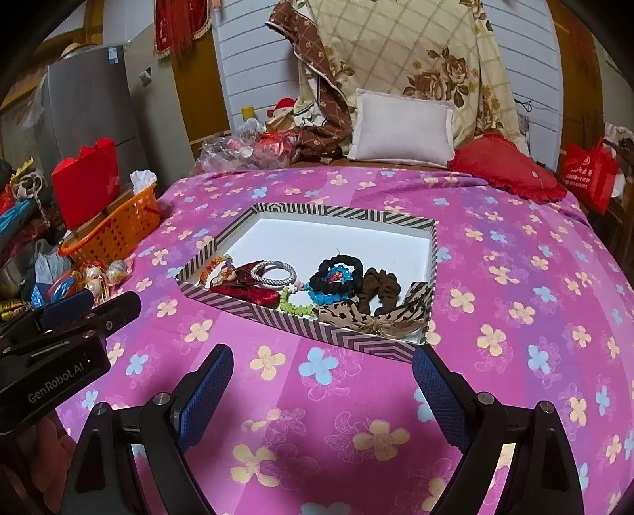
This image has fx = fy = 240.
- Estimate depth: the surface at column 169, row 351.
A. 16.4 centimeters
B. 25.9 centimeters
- B
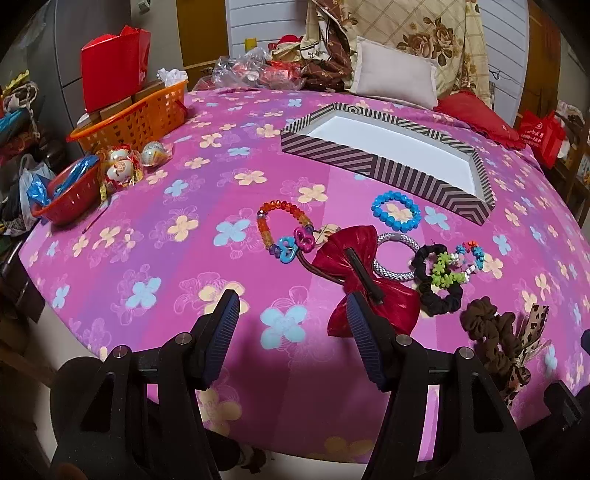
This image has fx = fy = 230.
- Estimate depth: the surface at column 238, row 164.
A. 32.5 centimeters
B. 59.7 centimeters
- A
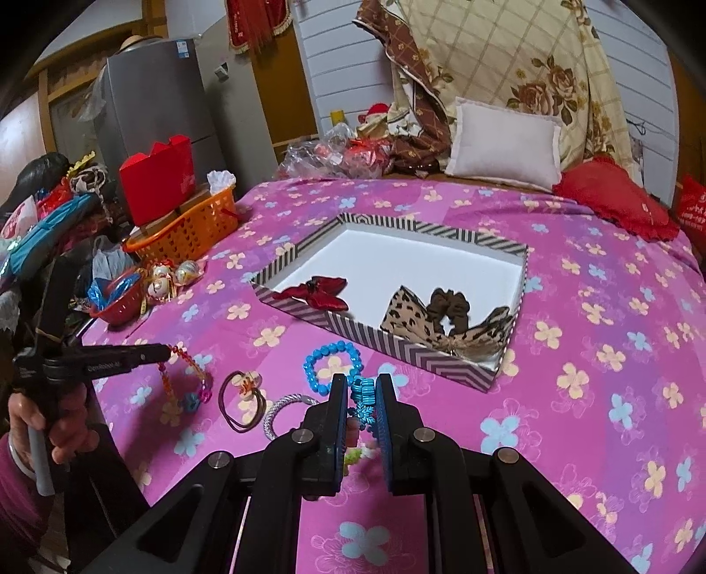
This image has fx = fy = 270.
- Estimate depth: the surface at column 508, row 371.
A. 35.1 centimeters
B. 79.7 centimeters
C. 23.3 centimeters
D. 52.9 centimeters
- C
